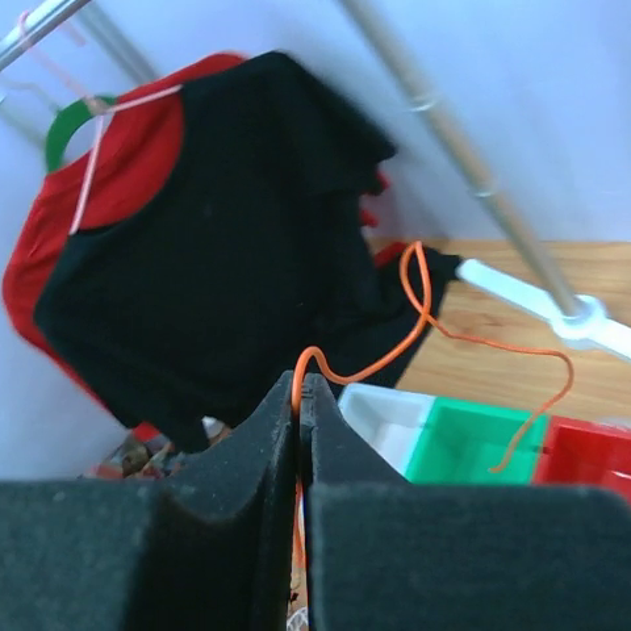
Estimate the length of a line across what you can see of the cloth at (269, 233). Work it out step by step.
Actual span ≈ 45.2 cm
Edges: (103, 400), (375, 128)
Span in the image = √((375 - 103)² + (400 - 128)²) = 385 px
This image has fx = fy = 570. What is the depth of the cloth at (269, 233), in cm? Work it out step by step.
Depth = focal length × actual span / span in the image = 570 × 45.2 / 385 = 66.9 cm
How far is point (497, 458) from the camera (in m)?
0.598
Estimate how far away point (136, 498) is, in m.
0.033
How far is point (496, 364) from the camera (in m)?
0.673
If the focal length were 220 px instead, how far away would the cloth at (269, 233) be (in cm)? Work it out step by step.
Depth = focal length × actual span / span in the image = 220 × 45.2 / 385 = 25.8 cm
